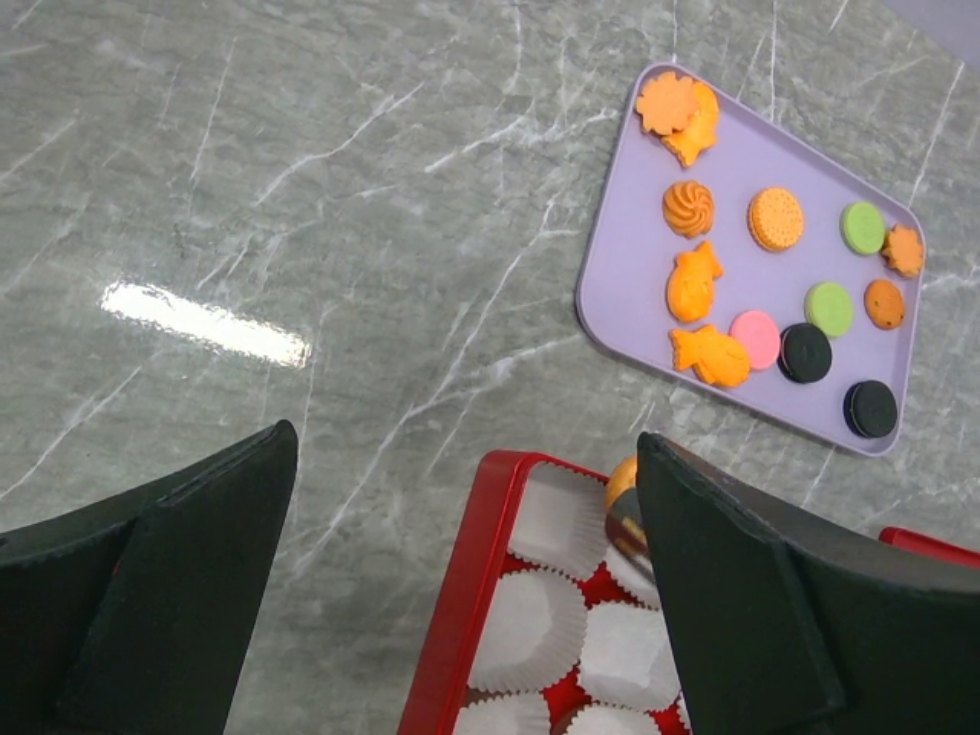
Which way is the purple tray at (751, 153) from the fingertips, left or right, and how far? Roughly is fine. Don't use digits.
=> Right: twenty-one centimetres
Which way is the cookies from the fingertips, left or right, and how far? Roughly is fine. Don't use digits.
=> Right: fourteen centimetres
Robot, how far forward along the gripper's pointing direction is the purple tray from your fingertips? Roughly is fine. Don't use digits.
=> Thirty-five centimetres
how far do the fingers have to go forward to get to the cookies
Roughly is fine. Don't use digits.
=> Twenty-three centimetres
